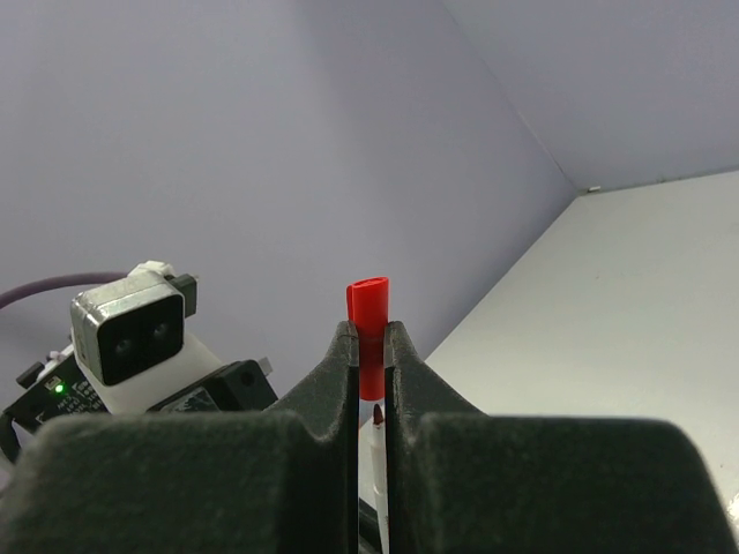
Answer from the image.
From the camera's point of view, which is nearer: the spot at (689, 263) or the spot at (308, 352)?
=> The spot at (689, 263).
Determine the distance from the spot at (659, 112) to the spot at (689, 263).
=> 11.3 in.
How far from the camera would you say the spot at (37, 134) is?
=> 26.2 in.
Estimate how far the spot at (305, 28) lies from the spot at (308, 352) in the physical scene.
=> 22.1 in.
Depth estimate for the spot at (305, 28), please.
=> 30.3 in.
